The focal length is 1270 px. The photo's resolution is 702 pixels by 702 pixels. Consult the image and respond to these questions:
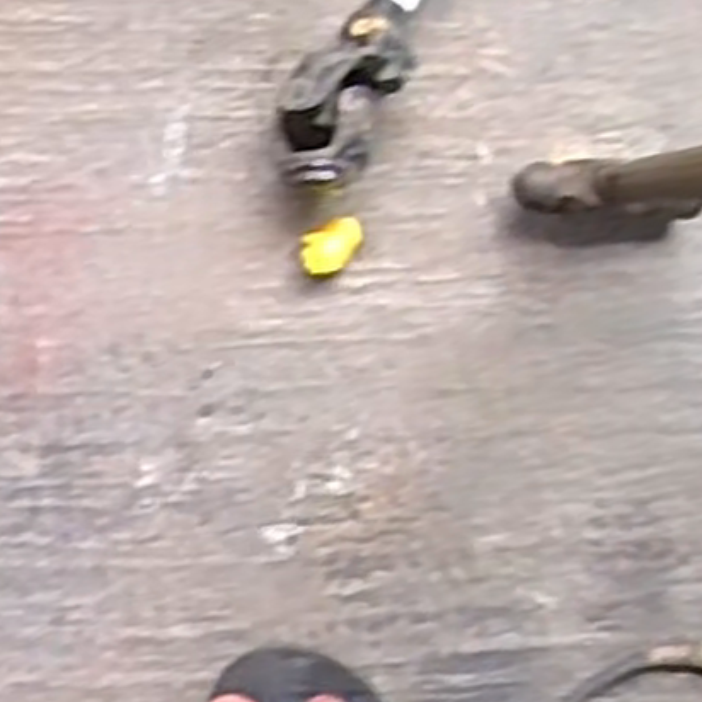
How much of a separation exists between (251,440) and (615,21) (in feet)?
0.84

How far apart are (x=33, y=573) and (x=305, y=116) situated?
222 mm

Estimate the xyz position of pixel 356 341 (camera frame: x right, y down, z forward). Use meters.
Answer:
(0.002, -0.004, 0.567)

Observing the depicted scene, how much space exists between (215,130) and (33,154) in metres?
0.08

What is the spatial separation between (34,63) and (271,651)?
0.27m

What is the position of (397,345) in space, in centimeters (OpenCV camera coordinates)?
(2.0, -0.3, 57.1)

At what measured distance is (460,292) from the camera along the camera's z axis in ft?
1.89

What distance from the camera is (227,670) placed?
0.55m

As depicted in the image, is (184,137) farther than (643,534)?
No

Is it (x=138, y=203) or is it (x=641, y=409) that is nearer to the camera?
(x=138, y=203)

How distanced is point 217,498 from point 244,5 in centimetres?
21.4

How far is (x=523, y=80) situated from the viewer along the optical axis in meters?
0.58

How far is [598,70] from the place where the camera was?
0.60m

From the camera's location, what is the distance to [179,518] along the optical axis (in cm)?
54.5

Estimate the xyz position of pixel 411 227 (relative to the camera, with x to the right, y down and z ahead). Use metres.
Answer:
(0.027, -0.056, 0.573)

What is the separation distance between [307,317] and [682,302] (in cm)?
17.6

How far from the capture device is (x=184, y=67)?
541mm

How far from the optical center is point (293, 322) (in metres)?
0.56

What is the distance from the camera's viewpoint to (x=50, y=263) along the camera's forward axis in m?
0.53

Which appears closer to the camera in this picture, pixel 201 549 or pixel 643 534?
pixel 201 549

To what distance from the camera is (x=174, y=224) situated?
0.55 metres
